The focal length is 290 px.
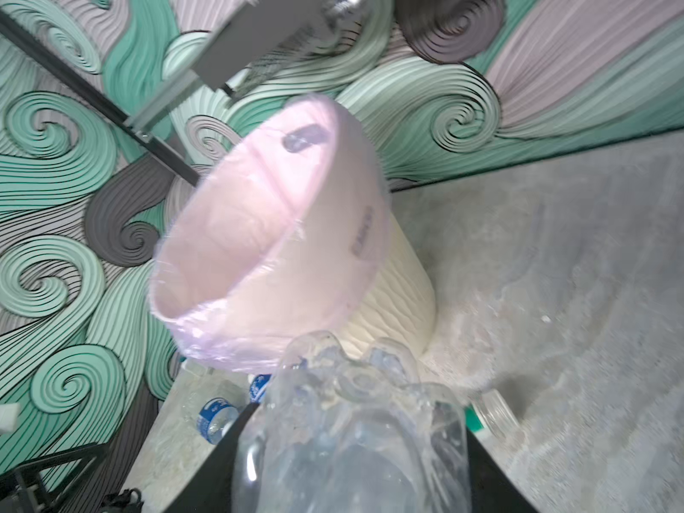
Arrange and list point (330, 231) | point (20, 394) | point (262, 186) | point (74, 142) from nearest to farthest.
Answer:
point (330, 231) < point (262, 186) < point (20, 394) < point (74, 142)

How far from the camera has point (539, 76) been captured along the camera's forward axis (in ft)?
1.307

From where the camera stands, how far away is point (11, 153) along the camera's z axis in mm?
592

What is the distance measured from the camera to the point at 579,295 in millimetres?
345

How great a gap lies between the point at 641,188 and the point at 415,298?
1.032ft

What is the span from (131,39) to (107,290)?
20.21 inches

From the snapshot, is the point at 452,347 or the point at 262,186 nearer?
the point at 452,347

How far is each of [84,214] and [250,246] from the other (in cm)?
51.3

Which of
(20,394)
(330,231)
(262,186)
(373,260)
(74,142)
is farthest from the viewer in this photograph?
(74,142)

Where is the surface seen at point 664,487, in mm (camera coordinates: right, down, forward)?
(274, 184, 243)

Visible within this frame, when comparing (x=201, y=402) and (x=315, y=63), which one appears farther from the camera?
(x=201, y=402)

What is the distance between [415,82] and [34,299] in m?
0.843

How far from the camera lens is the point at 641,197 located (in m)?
0.356

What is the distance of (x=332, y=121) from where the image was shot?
0.255 m

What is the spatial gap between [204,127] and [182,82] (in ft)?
0.396

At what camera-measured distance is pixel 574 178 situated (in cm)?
41.5

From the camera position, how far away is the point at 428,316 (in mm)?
409

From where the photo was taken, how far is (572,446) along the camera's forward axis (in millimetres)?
287

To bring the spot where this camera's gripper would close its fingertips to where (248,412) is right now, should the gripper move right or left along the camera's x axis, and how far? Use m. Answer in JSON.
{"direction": "left", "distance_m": 0.028}

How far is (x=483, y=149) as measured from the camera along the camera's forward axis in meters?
0.516

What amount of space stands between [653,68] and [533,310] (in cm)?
32.1

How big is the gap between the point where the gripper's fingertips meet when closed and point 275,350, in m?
0.169

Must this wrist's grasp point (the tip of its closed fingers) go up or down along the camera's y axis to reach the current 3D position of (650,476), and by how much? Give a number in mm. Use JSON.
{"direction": "down", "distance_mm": 131}

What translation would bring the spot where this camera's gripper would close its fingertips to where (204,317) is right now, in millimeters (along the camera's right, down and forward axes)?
(-104, -6, 125)

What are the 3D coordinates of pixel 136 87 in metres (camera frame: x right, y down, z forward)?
(-0.453, -0.349, 0.639)

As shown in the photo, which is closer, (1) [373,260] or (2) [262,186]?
(1) [373,260]

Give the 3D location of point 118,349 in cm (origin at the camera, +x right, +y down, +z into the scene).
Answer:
(-54.3, 21.0, 71.3)
